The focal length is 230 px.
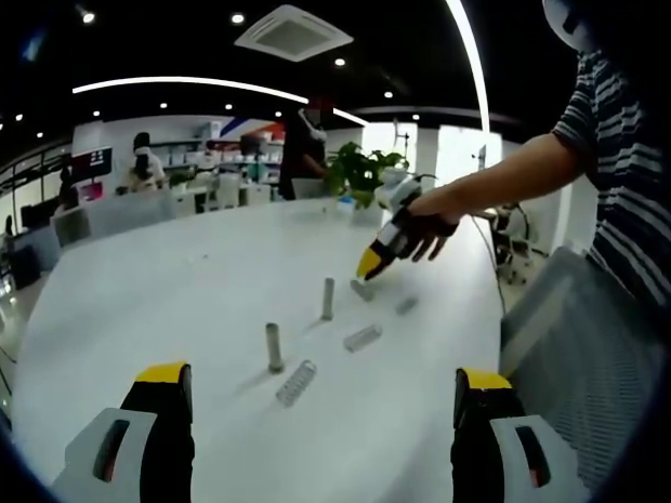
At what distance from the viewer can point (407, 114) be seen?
14.245 ft

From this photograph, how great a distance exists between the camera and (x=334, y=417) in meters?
0.161

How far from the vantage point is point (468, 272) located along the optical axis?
1.633 ft

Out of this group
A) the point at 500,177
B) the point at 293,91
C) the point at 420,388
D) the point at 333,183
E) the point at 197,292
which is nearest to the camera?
the point at 420,388

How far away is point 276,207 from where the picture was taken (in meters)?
1.184

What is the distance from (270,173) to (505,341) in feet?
15.280

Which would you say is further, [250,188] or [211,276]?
[250,188]

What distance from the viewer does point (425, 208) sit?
12.87 inches

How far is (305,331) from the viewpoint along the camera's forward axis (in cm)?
27.5

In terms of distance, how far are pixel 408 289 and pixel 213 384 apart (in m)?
0.345

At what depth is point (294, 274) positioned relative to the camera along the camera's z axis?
1.414ft

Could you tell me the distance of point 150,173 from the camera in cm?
154.4

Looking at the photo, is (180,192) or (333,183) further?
(180,192)

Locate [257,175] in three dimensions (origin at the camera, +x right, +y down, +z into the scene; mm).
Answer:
(-1445, -1425, 3924)

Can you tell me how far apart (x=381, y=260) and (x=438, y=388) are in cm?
21.1

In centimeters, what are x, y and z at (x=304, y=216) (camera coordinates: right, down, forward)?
(-13.2, -14.9, 96.7)

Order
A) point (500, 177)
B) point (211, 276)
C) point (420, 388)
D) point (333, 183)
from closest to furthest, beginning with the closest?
point (420, 388), point (500, 177), point (211, 276), point (333, 183)

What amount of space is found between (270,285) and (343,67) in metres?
4.114

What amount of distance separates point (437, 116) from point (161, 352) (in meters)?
5.452

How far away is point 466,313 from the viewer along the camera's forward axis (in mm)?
328

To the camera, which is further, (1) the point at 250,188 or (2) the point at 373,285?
(1) the point at 250,188

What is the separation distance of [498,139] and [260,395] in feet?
17.251

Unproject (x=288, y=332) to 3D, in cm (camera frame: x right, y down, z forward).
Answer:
(-5.9, 10.1, 27.0)
